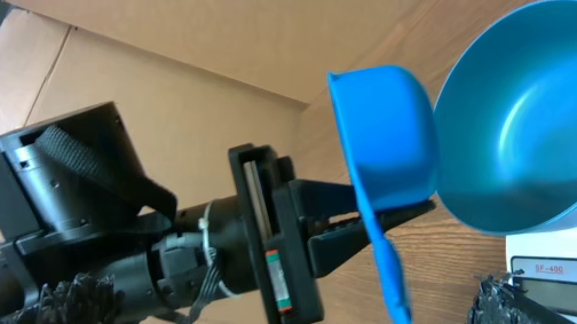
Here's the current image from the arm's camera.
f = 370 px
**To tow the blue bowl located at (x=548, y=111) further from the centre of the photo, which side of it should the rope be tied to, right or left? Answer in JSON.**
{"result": "right"}

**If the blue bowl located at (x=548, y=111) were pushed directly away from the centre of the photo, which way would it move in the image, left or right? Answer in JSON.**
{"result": "right"}

